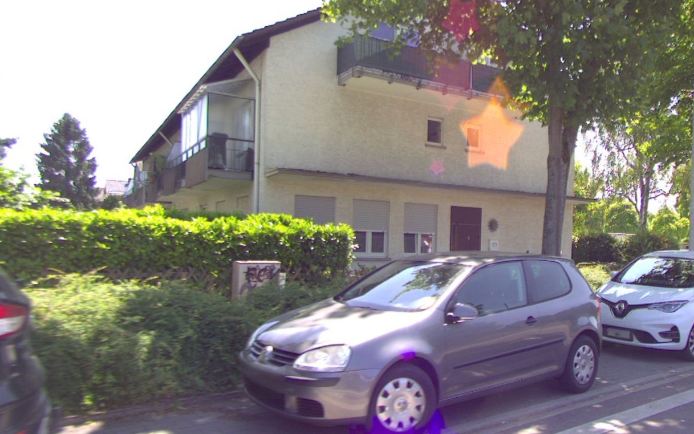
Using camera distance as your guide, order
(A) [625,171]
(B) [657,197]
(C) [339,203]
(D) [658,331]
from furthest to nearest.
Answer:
1. (A) [625,171]
2. (B) [657,197]
3. (C) [339,203]
4. (D) [658,331]

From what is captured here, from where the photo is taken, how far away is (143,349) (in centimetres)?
574

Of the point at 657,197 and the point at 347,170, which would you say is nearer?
the point at 347,170

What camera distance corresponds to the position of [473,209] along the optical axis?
1883cm

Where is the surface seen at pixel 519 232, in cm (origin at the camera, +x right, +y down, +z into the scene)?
(617, 52, 1970)

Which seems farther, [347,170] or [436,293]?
[347,170]

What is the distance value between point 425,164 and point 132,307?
13.1 meters

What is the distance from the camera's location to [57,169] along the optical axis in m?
82.3

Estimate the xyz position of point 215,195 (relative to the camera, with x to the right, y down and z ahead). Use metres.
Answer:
(-4.61, -0.72, 21.08)

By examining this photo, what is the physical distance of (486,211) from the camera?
1909cm

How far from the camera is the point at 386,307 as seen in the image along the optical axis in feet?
16.6

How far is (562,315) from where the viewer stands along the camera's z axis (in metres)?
5.57

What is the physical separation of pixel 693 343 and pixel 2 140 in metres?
42.2

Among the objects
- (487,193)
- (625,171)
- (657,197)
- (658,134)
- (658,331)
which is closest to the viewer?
(658,331)

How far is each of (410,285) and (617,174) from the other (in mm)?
24490

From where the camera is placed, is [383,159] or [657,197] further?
[657,197]

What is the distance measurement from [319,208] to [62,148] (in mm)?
76124

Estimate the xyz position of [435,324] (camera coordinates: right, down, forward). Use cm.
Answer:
(75, 86, 463)

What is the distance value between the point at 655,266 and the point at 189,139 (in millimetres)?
14251

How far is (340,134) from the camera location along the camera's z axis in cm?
1690

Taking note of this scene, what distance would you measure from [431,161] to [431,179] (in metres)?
0.59

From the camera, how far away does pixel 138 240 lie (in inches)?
386

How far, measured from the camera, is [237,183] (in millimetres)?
17973
